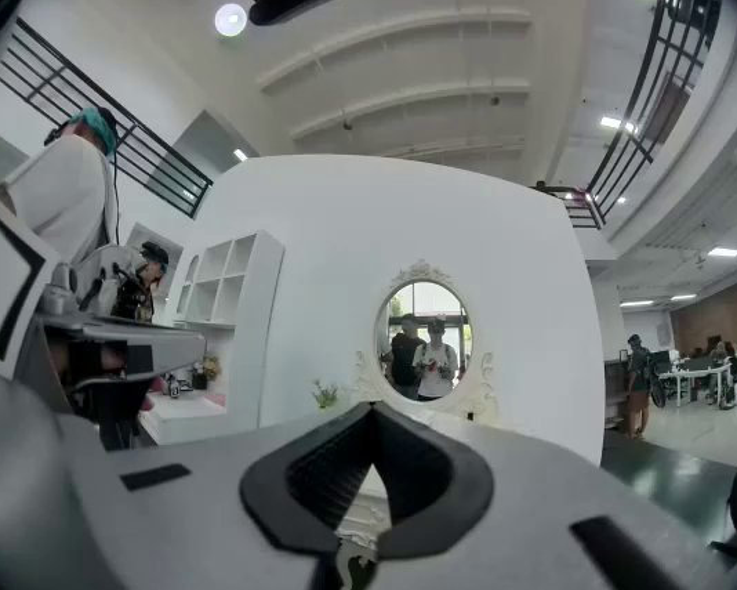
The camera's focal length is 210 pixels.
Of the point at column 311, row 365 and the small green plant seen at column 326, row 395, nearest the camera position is the small green plant seen at column 326, row 395.
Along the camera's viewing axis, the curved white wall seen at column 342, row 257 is one thousand two hundred fifty-five millimetres out.
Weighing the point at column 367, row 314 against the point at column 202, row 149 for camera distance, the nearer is the point at column 367, row 314.
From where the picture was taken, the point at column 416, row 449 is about sixty-nine millimetres away.
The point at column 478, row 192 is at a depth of one thousand ninety-four millimetres.
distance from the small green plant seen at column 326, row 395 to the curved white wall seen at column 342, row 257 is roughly seven hundred eighty-five millimetres
